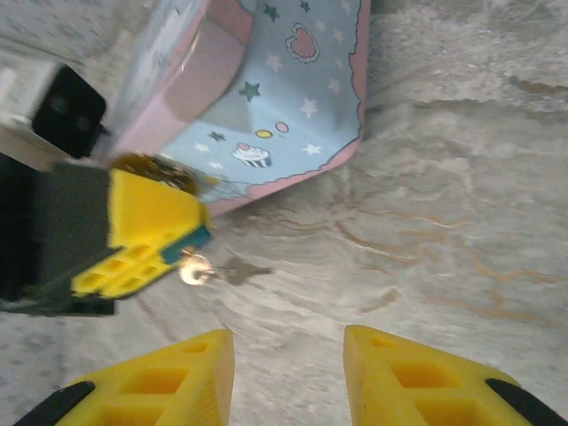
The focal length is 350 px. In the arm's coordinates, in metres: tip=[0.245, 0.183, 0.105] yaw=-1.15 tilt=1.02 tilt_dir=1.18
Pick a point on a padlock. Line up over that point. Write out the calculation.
Padlock: at (153, 169)
Where the gripper would land: (438, 320)
Error right in the picture ≈ -0.090 m
Error up in the picture ≈ 0.072 m
Picture right, in the arm's axes = (cos(yaw), sin(yaw)) = (cos(-1.15), sin(-1.15)) = (0.408, -0.913)
Picture up, in the arm's axes = (-sin(yaw), cos(yaw)) = (0.913, 0.408)
Move = error right · picture right + error up · picture up = -0.090 · (0.408, -0.913) + 0.072 · (0.913, 0.408) = (0.029, 0.112) m
Goal = tip + move = (0.245, 0.183) + (0.029, 0.112) = (0.274, 0.295) m
Distance to move = √(0.029² + 0.112²) = 0.116 m
Lined up before moving (within 0.02 m)? 0.116 ≥ 0.02, so no
